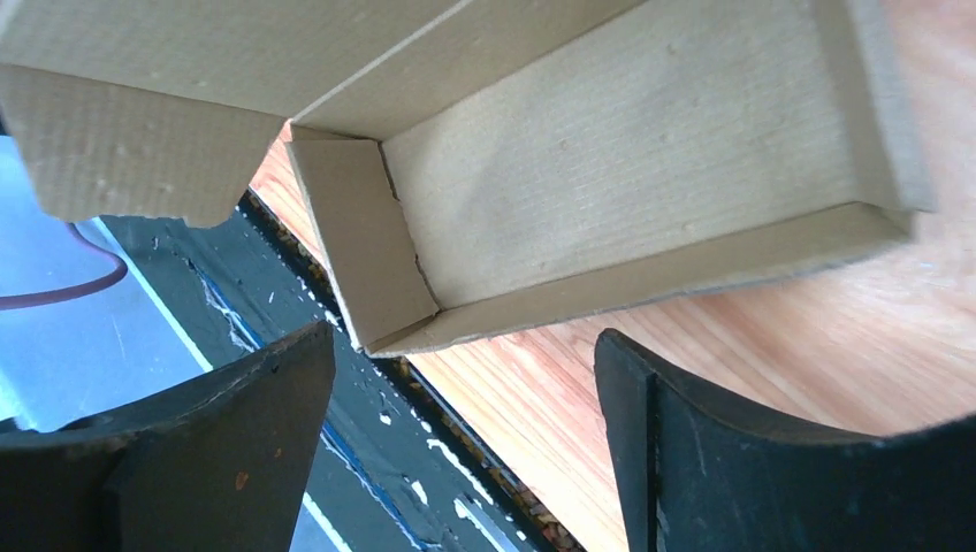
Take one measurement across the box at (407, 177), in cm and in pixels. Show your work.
Real span ≈ 25.5 cm
Endpoints: (32, 177), (925, 177)
Span in the image = 925 − 32 = 893 px
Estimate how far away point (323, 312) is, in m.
0.282
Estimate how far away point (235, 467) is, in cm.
9.0
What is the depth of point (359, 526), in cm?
29.7
